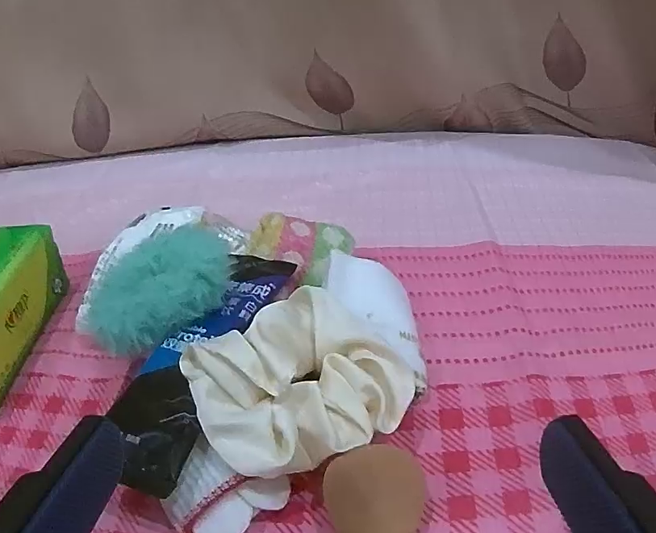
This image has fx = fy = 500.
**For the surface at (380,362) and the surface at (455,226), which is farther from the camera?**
the surface at (455,226)

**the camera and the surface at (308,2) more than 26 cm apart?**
yes

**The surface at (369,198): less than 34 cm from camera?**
no

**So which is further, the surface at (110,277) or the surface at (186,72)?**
the surface at (186,72)

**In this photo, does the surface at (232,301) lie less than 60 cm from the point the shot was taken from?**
yes

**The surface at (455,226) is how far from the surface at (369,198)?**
roughly 8.3 cm

